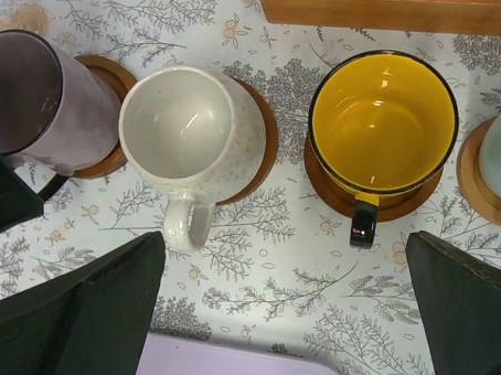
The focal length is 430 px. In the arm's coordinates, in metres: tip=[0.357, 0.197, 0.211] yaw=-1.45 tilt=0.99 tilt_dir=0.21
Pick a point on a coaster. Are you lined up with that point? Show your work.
Coaster: pixel (118, 71)
Where the gripper would land, going straight down: (323, 240)
Gap right in the image ≈ -0.174 m
Gap up in the image ≈ 0.145 m
Image right, in the arm's axes = (cos(yaw), sin(yaw)) = (cos(-1.45), sin(-1.45)) = (0.121, -0.993)
Image up, in the arm's axes = (-sin(yaw), cos(yaw)) = (0.993, 0.121)
Move = gap right × image right + gap up × image up = -0.174 × (0.121, -0.993) + 0.145 × (0.993, 0.121) = (0.123, 0.190) m
New position = tip + move = (0.357, 0.197) + (0.123, 0.190) = (0.480, 0.387) m
Length of the move = √(0.123² + 0.190²) = 0.226 m
Lined up (within 0.02 m)? 0.226 ≥ 0.02, so no
